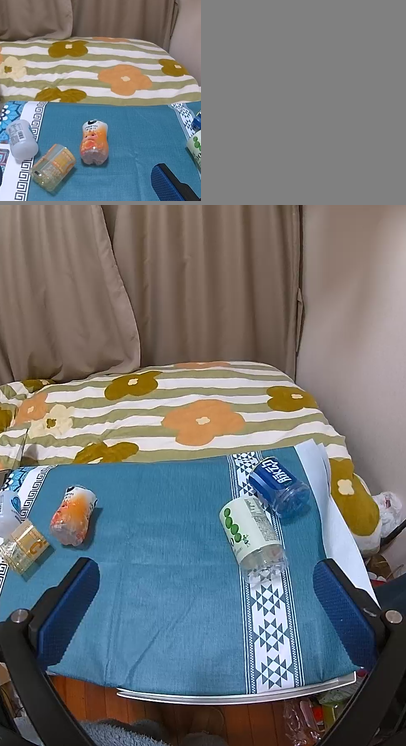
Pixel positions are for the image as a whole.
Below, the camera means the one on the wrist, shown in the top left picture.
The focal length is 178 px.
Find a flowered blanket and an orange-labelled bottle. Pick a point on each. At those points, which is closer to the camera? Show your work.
Flowered blanket: pixel (108, 63), depth ≈ 101.6 cm
Orange-labelled bottle: pixel (95, 144), depth ≈ 34.4 cm
Compare the depths: 34.4 < 101.6
Closer to the camera: orange-labelled bottle
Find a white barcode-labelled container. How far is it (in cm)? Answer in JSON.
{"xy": [22, 139], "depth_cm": 34.7}
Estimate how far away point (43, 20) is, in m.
1.263
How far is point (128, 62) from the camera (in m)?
1.035
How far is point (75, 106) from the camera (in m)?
0.506
